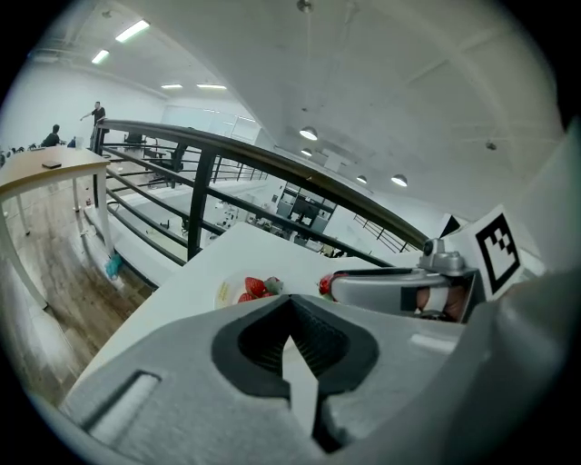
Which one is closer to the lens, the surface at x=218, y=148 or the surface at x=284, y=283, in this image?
The surface at x=284, y=283 is nearer.
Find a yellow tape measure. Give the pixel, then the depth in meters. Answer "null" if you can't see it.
null
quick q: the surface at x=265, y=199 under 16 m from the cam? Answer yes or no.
Yes.
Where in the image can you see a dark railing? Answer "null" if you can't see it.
x=227, y=153
